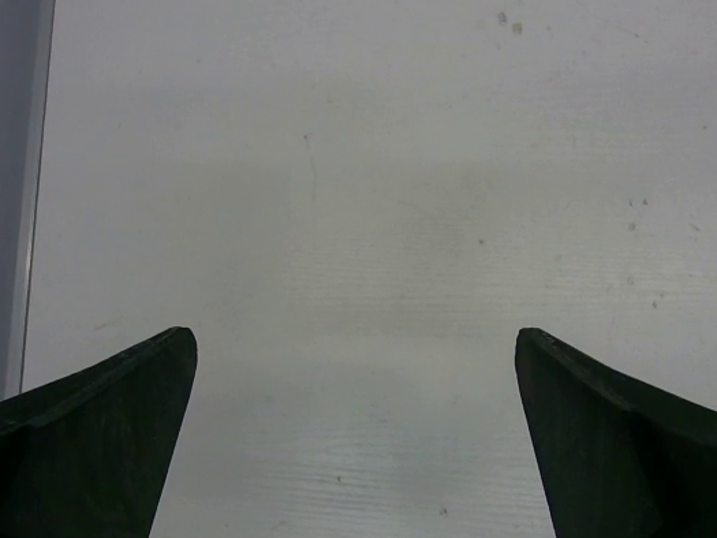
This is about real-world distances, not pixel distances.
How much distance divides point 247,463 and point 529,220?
0.706ft

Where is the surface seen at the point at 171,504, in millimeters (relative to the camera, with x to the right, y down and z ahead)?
(-111, 140, 315)

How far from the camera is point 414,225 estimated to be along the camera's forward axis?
1.024ft

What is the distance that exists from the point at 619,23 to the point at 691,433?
30.9 cm

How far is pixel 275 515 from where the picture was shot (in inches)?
11.99

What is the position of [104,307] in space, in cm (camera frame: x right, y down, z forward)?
(-15.9, 2.4, 33.5)

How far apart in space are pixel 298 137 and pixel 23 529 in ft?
0.911

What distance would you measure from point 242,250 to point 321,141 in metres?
0.082

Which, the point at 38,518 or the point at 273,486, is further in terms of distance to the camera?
the point at 273,486

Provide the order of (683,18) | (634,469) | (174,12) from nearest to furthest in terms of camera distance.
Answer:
(634,469), (683,18), (174,12)

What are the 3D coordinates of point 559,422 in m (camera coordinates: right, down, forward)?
(0.043, 0.033, 0.112)

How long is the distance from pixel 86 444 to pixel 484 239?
24.7 cm

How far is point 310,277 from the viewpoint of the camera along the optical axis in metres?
0.318

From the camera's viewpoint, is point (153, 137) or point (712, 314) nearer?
point (712, 314)

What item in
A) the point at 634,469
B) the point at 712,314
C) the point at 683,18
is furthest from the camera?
the point at 683,18

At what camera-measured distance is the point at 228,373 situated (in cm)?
31.9

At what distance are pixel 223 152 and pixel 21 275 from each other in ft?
0.523

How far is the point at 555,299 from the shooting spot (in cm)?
29.5

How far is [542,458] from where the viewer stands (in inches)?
4.87

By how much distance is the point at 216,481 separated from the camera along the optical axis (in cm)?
31.2

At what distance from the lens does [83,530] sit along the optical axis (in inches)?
3.71

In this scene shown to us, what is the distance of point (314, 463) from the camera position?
30.5 centimetres

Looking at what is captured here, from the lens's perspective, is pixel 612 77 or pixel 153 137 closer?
pixel 612 77
